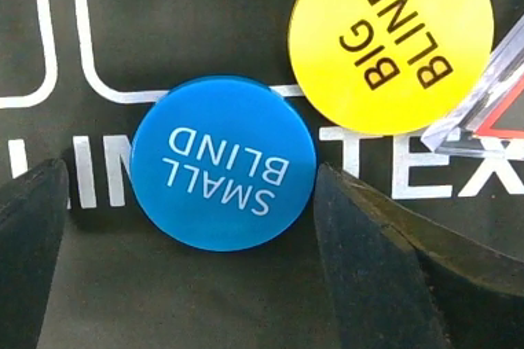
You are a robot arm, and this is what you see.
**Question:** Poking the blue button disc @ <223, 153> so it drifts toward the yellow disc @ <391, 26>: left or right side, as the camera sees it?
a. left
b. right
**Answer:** a

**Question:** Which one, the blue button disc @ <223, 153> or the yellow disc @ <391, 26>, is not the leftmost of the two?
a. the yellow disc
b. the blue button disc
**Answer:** a

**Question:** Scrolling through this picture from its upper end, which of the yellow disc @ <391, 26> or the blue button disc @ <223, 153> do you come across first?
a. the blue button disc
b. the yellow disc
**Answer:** b

